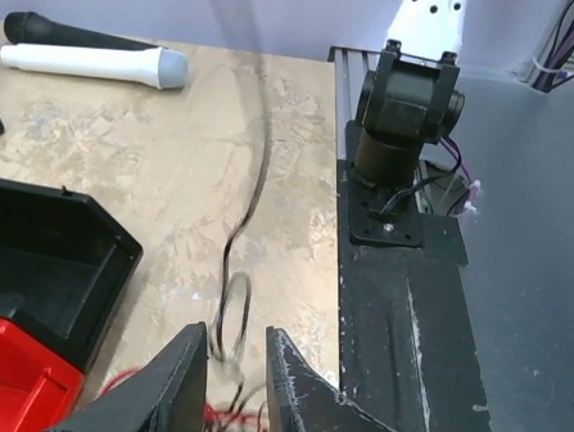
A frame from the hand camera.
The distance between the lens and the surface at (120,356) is 37.2 centimeters.
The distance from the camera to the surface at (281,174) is 55.3 centimeters.
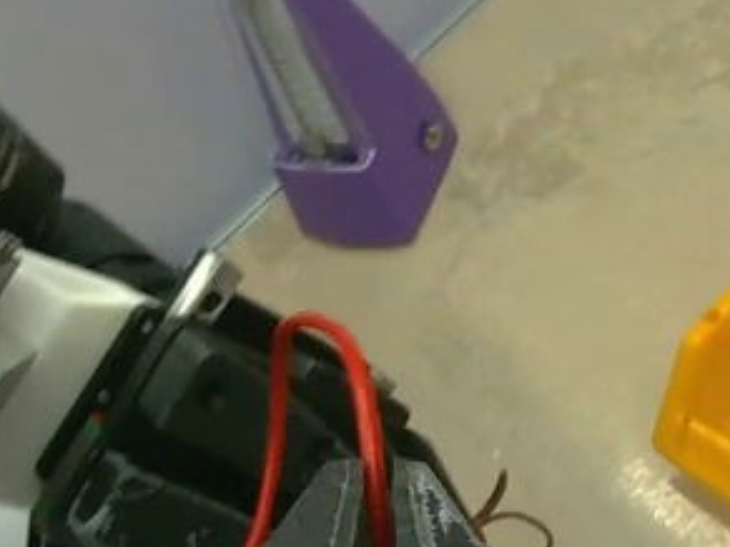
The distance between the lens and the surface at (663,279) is 56.5 centimeters.
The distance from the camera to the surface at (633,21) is 69.3 centimeters.
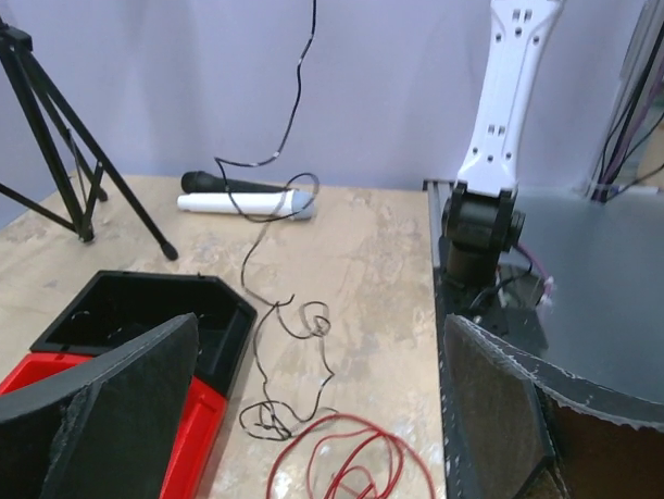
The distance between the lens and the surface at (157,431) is 11.4 centimeters.
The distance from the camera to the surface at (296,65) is 72.8 centimeters.
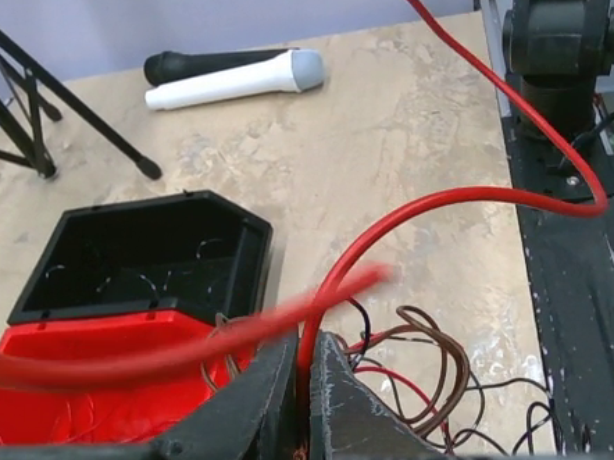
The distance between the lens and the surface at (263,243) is 46.6 centimeters.
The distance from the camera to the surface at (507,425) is 33.9 centimeters.
